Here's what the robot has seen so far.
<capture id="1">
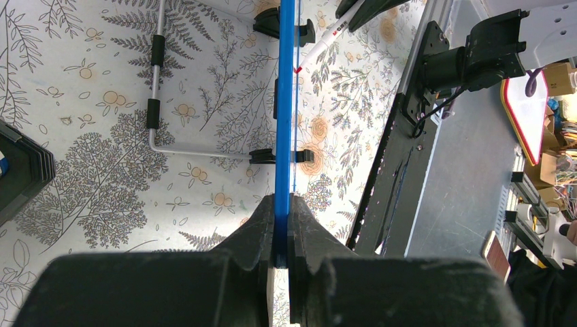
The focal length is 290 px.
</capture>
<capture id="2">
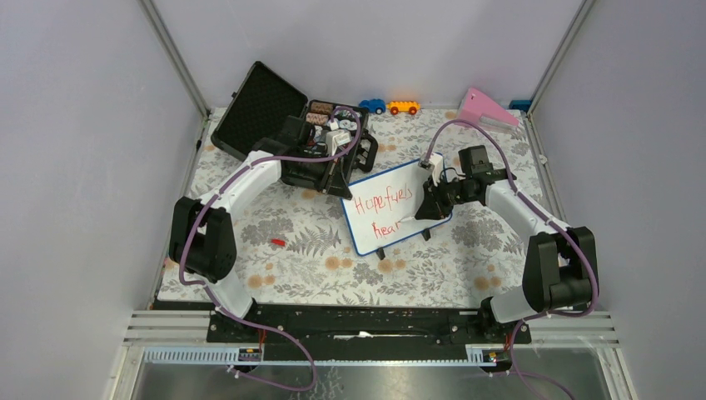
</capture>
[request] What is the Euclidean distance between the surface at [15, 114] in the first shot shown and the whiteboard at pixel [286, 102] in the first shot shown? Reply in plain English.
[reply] Just about 21.9 centimetres.
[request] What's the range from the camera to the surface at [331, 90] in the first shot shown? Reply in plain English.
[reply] It's about 39.0 centimetres away.
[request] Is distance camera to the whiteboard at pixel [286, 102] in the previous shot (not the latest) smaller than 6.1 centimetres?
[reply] No.
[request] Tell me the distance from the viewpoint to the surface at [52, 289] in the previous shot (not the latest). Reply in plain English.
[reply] Around 3.2 centimetres.
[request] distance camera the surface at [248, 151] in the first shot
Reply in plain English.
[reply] About 31.7 centimetres from the camera.
